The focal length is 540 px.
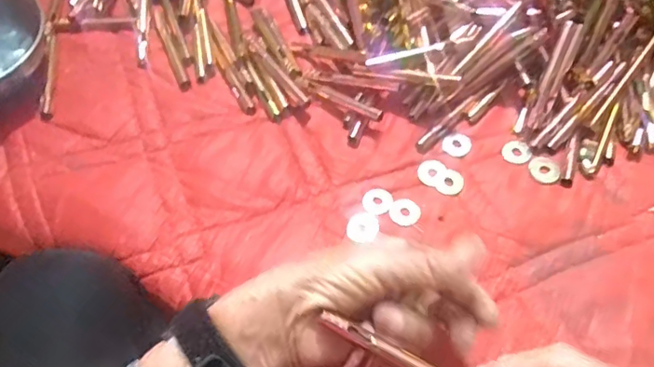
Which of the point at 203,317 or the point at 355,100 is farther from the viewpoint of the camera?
the point at 355,100

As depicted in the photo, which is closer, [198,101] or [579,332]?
[579,332]

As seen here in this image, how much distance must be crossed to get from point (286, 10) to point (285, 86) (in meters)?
0.104

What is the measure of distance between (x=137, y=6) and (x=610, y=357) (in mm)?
483

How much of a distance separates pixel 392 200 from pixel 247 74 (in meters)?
0.170

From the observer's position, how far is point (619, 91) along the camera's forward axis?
43.3 centimetres

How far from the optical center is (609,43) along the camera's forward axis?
0.430m

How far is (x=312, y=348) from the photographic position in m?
0.289

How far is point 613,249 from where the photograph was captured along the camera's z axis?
39.2cm

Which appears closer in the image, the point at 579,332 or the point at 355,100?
the point at 579,332

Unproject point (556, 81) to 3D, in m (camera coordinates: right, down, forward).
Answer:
(0.185, -0.082, 0.433)

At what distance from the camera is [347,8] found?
0.477 metres

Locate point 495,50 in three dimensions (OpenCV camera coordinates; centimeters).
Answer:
(13.6, -10.8, 43.7)

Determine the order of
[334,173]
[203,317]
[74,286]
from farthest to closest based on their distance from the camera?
[334,173], [74,286], [203,317]

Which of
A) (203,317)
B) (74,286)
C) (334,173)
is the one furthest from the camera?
(334,173)

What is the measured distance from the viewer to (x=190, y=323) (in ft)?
0.941

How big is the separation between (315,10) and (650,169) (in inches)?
12.28

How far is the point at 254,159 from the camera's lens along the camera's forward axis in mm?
433

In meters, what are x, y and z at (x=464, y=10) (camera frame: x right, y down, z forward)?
(0.111, -0.140, 0.435)

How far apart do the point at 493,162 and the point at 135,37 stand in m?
0.333

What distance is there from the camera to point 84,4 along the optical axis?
1.658 feet

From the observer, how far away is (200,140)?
0.446m

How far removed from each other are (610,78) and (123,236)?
15.64 inches
